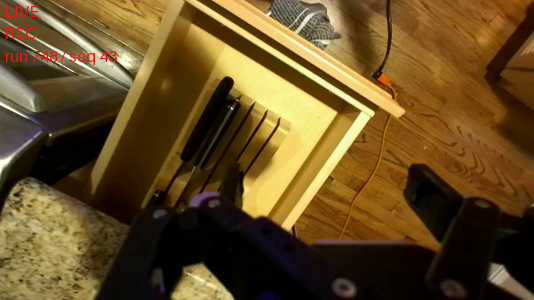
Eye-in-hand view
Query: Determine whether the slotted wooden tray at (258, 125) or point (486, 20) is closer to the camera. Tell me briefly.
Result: The slotted wooden tray at (258, 125), it seems.
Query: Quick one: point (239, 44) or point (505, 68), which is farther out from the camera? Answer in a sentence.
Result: Point (505, 68) lies farther out.
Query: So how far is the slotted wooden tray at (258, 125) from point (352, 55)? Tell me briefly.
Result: Best guess: 912 millimeters.
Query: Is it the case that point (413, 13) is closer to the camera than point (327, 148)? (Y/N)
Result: N
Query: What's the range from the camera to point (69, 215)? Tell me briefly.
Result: 368 millimeters or so.
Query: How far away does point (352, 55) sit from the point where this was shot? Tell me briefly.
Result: About 1211 millimeters.
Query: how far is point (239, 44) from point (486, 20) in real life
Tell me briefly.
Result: About 1161 millimeters apart.
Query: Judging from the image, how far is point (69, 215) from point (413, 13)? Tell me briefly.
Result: Estimated: 1263 millimeters.
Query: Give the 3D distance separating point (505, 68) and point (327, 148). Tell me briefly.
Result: 1167 millimeters
